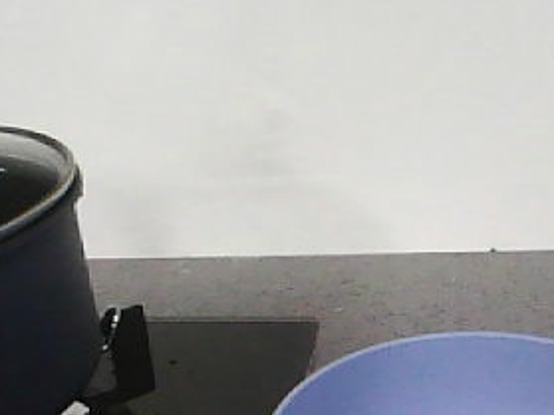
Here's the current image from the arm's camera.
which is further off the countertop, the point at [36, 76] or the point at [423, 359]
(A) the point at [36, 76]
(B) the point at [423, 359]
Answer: A
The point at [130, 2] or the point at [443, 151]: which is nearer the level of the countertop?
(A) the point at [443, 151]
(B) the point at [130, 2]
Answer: A
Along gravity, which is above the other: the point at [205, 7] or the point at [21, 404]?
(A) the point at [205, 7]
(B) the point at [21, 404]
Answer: A
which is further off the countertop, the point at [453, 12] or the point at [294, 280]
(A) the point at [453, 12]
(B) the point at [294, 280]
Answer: A
